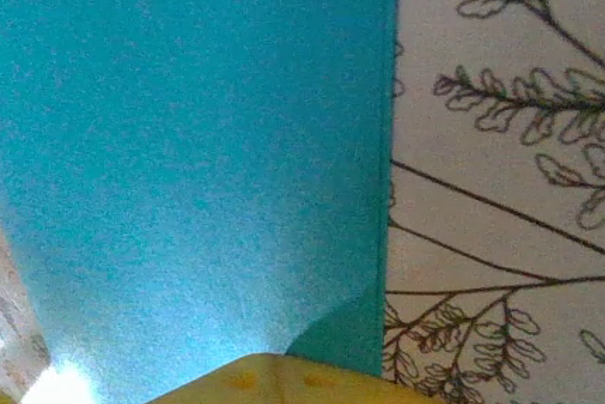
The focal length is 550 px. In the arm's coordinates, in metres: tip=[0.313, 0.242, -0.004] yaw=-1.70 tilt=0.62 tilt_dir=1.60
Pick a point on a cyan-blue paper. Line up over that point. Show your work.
Cyan-blue paper: at (158, 7)
Spot straight below the gripper: (286, 375)
Gap right in the image ≈ -0.017 m
Gap up in the image ≈ 0.060 m
Image right, in the arm's axes = (cos(yaw), sin(yaw)) = (cos(-1.70), sin(-1.70)) = (-0.129, -0.992)
Image up, in the arm's axes = (-sin(yaw), cos(yaw)) = (0.992, -0.129)
Move = gap right · image right + gap up · image up = -0.017 · (-0.129, -0.992) + 0.060 · (0.992, -0.129) = (0.062, 0.009) m
Goal = tip + move = (0.313, 0.242) + (0.062, 0.009) = (0.375, 0.251) m
Length of the move = √(0.062² + 0.009²) = 0.063 m
Lined up before the move (within 0.02 m)? 0.063 ≥ 0.02, so no
